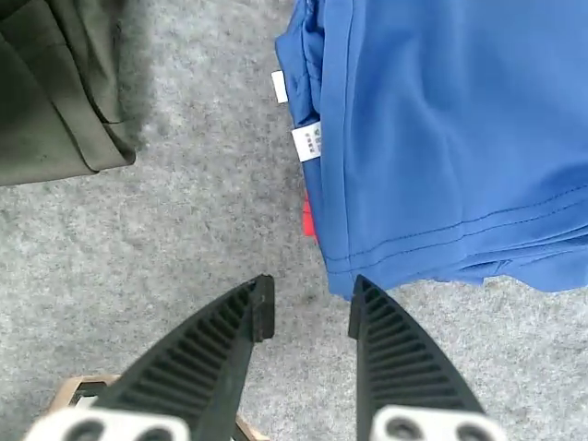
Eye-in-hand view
The surface at (379, 302) further away than the grey table near (184, 211)? Return a boolean.
False
The surface at (503, 16) further away than the surface at (548, 369)? Return a boolean.
False
The dark shirt near (54, 91) further away than the surface at (76, 239)? Return a boolean.
False
The surface at (390, 40) further away than the surface at (78, 239)? Return a boolean.
False
How far is the surface at (544, 399) from where the picture was taken?
Approx. 26.9 centimetres
How far from the surface at (390, 40) is the dark shirt near (54, 91)?
Approx. 14.6 centimetres
Can you measure the surface at (503, 16) to the grey table near (184, 211)?
Approx. 17.3 centimetres
